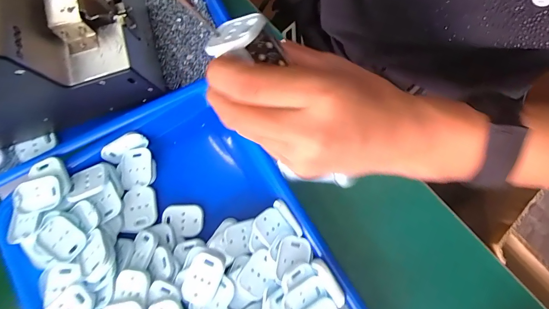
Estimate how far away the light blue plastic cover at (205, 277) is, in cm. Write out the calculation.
Edges: (213, 250), (192, 303)
Physical span ≈ 5.1 cm
Span in the image = √((213 - 192)² + (303 - 250)²) = 57 px
Focal length ≈ 320 px
Depth = focal length · physical span / span in the image = 320 · 5.1 / 57 = 28.6 cm
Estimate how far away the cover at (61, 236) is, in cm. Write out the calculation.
Edges: (43, 223), (78, 253)
Physical span ≈ 4.2 cm
Span in the image = √((78 - 43)² + (253 - 223)²) = 46 px
Depth = focal length · physical span / span in the image = 320 · 4.2 / 46 = 29.2 cm
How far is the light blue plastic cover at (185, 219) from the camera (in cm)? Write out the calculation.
Edges: (161, 221), (203, 221)
Physical span ≈ 4.2 cm
Span in the image = 203 - 161 = 42 px
Depth = focal length · physical span / span in the image = 320 · 4.2 / 42 = 32.0 cm
